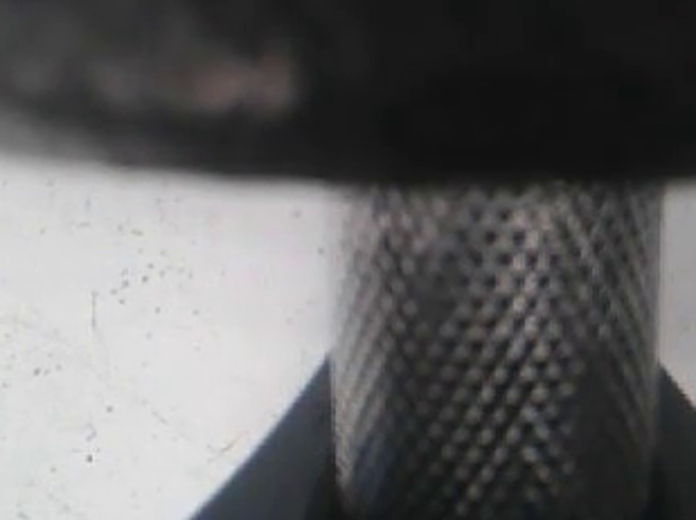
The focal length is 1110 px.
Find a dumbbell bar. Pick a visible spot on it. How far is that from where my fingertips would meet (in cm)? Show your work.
Where the fingertips would meet: at (488, 423), depth ≈ 12.0 cm
Dumbbell bar: at (498, 381), depth ≈ 8.3 cm
Ahead = object depth − fingertip depth = 8.3 − 12.0 = -3.7 cm
Right of the fingertips ≈ 0.0 cm
Down from the fingertips ≈ -1.3 cm
Straight-line distance = √(ahead² + right² + down²) = √((-3.7)² + 0.0² + (-1.3)²) = 3.9 cm
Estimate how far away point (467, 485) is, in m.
0.083
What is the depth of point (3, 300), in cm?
15.6
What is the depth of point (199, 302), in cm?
15.3
